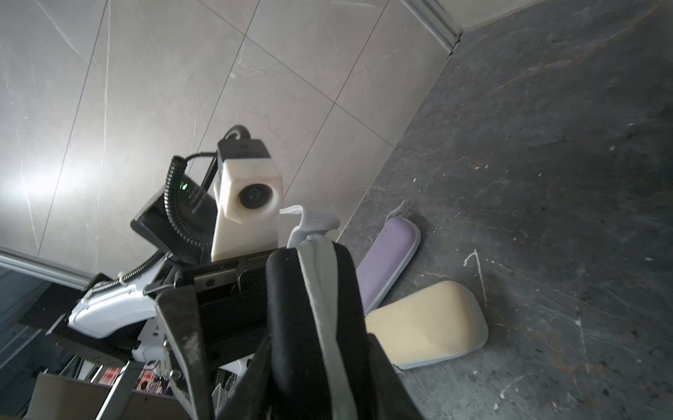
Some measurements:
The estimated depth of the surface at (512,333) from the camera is 247 mm.
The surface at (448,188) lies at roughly 399 mm from the camera.
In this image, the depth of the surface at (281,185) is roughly 146 mm.
